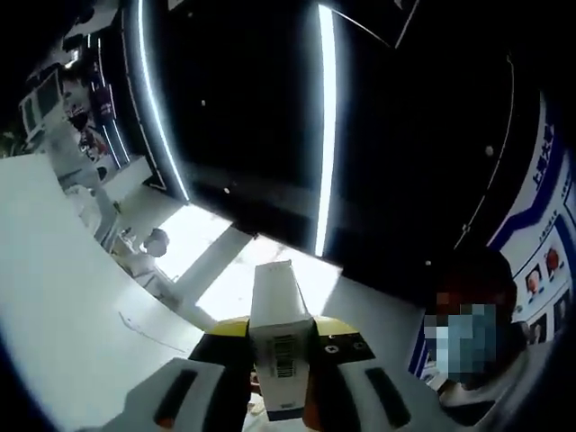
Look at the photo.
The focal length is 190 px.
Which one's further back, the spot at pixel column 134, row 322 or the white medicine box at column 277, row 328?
the spot at pixel column 134, row 322
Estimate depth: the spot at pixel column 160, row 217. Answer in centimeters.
424.3 cm
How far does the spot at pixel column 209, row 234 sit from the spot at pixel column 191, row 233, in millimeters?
485 mm
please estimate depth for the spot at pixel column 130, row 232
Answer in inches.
114.7 in
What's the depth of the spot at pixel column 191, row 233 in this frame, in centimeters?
384.4 cm
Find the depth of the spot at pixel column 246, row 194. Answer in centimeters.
351.5 cm
